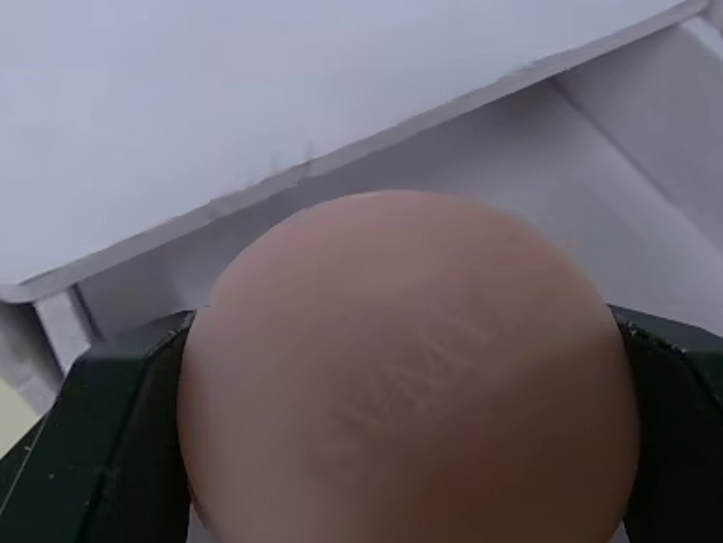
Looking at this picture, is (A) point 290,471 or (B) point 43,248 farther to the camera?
(B) point 43,248

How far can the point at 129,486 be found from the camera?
0.06 m

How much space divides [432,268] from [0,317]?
2.86 inches

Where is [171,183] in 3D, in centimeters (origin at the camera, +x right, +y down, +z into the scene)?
(-3.2, -1.5, 12.1)

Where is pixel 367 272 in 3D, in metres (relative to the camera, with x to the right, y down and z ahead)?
(0.000, 0.000, 0.084)

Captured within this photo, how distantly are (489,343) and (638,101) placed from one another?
115 mm

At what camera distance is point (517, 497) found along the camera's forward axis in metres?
0.07

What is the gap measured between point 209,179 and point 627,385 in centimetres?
7.3

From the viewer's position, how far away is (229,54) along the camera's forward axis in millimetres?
138

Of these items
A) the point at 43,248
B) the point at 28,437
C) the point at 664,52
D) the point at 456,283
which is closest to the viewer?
the point at 28,437

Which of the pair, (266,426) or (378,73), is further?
(378,73)

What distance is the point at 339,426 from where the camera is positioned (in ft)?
0.25

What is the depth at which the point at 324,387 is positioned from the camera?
7.7 cm

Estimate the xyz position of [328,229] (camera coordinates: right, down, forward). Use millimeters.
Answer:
(-4, -5, 87)

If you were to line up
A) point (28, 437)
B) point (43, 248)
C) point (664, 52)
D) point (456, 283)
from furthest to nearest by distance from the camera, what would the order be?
1. point (664, 52)
2. point (43, 248)
3. point (456, 283)
4. point (28, 437)

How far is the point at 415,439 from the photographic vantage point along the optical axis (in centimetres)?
7.6

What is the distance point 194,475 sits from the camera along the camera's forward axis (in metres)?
0.08

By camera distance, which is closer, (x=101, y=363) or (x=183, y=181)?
(x=101, y=363)

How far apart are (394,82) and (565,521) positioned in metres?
0.09

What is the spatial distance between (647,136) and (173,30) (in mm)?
111

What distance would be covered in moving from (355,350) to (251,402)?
0.041 ft

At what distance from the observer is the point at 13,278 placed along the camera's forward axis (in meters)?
0.11

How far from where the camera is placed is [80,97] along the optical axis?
0.13m
